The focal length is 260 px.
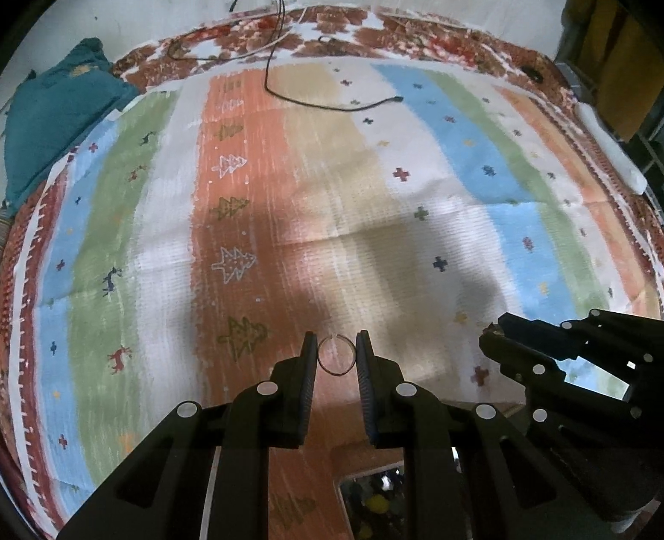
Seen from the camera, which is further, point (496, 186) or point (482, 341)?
point (496, 186)

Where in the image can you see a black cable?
(331, 107)

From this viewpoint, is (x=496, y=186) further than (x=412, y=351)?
Yes

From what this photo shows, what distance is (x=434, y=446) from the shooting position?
0.170 feet

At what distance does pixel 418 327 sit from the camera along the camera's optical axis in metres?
0.215

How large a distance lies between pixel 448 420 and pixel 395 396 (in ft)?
0.063

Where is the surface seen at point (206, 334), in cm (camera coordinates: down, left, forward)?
(5.3, 10.4, 19.5)

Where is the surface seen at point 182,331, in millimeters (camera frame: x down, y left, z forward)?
(51, 127, 194)

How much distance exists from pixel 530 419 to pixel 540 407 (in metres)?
0.011

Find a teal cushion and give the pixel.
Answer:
(57, 110)

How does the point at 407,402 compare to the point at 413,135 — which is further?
the point at 413,135

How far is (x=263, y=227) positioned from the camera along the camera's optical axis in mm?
242

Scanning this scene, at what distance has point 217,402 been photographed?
172 millimetres

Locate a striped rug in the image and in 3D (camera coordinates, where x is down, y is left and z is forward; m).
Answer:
(416, 200), at (-0.076, -0.091, 0.266)

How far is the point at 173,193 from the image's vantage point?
251 millimetres

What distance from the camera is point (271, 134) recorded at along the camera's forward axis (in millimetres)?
297

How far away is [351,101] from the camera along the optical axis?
341 millimetres

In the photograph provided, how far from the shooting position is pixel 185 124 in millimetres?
303

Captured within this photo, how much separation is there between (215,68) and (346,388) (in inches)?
23.60

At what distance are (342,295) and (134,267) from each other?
0.687ft

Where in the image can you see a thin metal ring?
(336,356)
